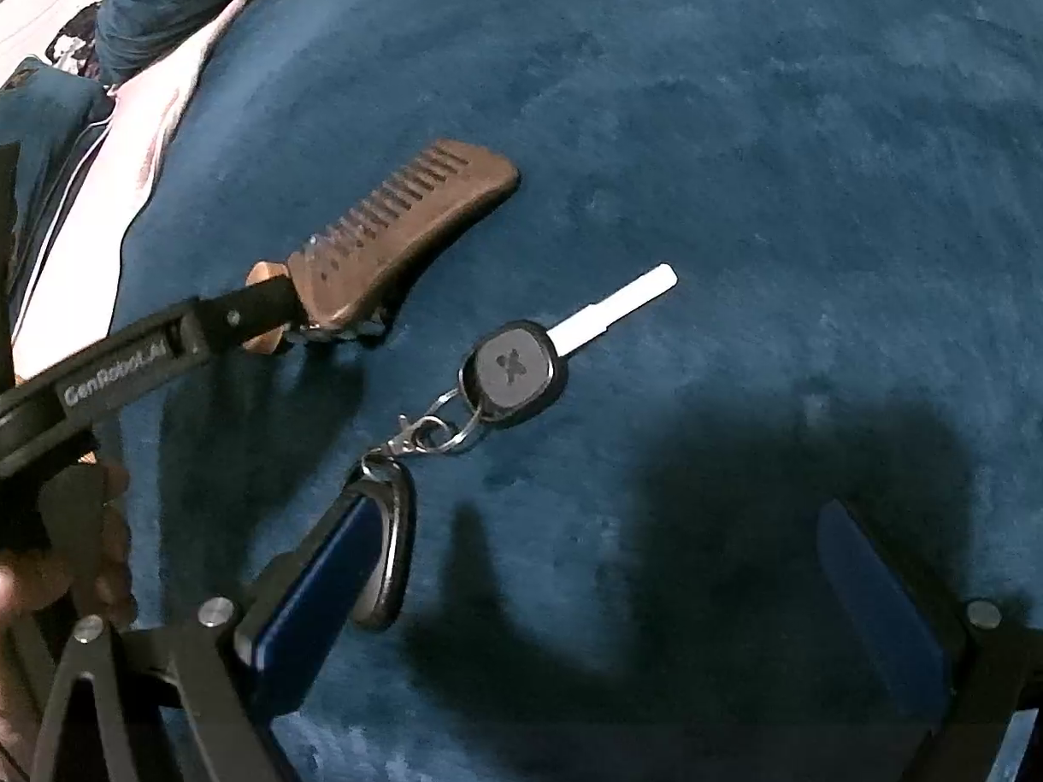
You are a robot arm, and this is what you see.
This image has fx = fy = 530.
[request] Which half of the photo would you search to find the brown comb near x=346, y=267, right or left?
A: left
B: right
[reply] A
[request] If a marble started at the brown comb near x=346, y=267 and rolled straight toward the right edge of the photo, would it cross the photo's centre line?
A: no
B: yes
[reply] B
